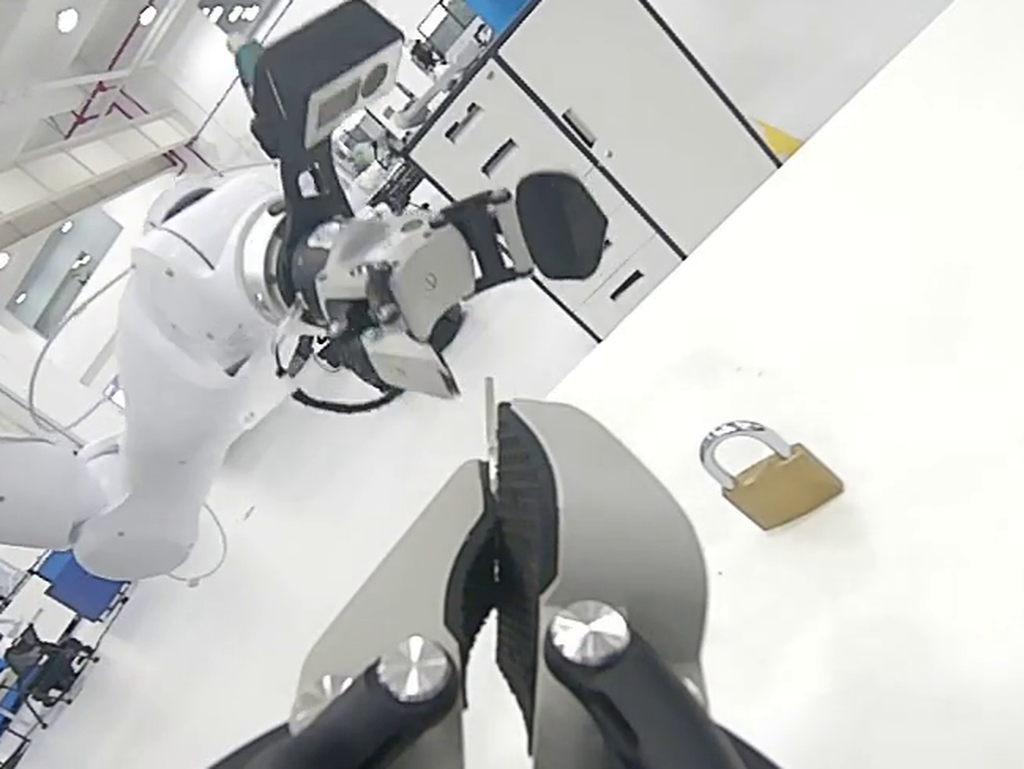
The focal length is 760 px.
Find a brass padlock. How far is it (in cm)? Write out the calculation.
Location: (778, 490)
Edges: (735, 507), (791, 445)
Size in the image = sqrt((791 - 735)^2 + (507 - 445)^2) = 84 px
Real size ≈ 3.9 cm
Depth = focal length * real size / size in the image = 760 * 3.9 / 84 = 35.3 cm
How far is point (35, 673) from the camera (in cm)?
476.5
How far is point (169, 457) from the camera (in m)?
0.54
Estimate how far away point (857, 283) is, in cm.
43.4
